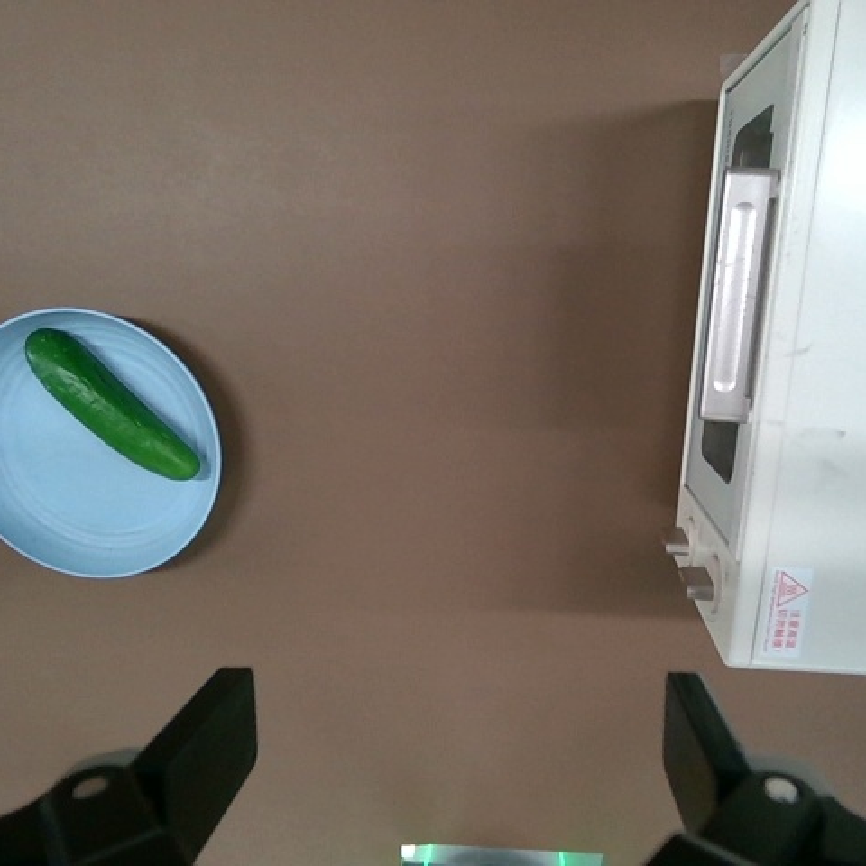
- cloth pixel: cloth not visible
- the green cucumber tip-to-tip length: 16.1cm
- light blue plate position in the image: (40, 488)
- pixel of the silvery bar handle: (735, 291)
